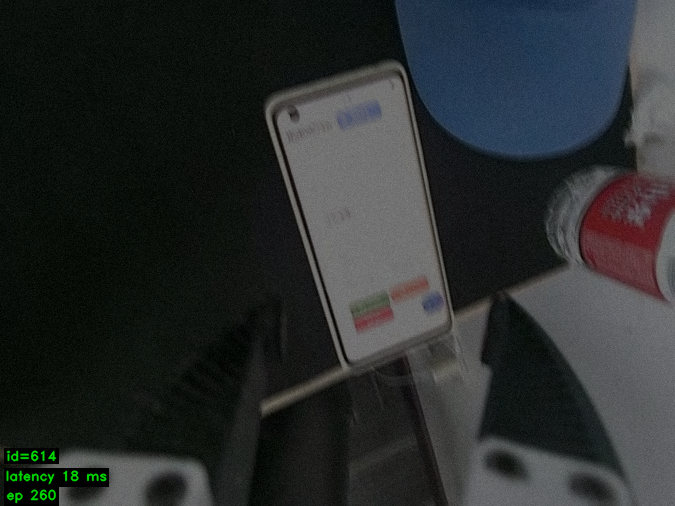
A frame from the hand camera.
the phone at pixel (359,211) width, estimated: 7.8 cm.
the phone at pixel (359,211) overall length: 16.5 cm.
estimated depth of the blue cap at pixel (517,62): 23.7 cm.
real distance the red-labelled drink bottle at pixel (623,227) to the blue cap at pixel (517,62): 10.3 cm.
